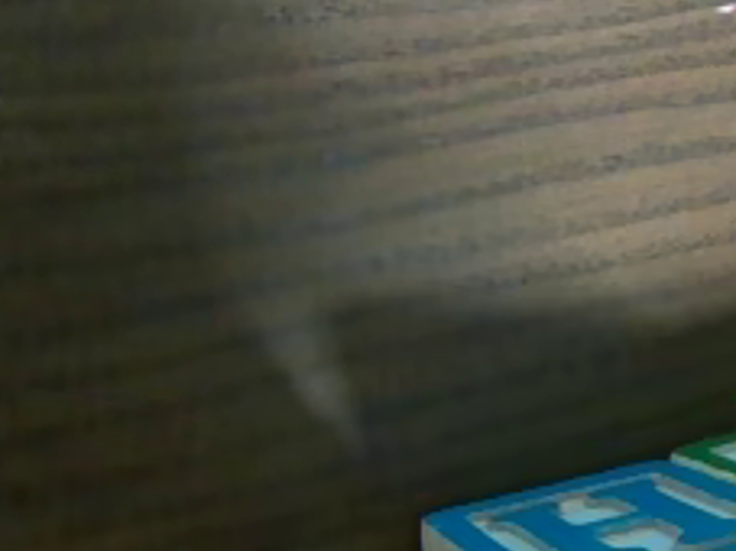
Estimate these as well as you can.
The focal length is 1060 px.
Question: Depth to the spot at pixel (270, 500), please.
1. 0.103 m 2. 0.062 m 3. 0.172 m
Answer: 1. 0.103 m

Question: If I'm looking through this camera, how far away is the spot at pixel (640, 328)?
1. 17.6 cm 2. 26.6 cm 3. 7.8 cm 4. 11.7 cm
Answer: 4. 11.7 cm

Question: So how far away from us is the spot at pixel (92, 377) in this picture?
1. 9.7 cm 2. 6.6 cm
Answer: 1. 9.7 cm

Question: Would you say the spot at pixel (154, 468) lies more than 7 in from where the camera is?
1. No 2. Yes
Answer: 1. No

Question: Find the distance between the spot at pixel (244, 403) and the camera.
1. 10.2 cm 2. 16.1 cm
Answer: 1. 10.2 cm

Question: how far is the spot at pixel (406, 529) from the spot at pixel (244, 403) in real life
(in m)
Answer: 0.022 m

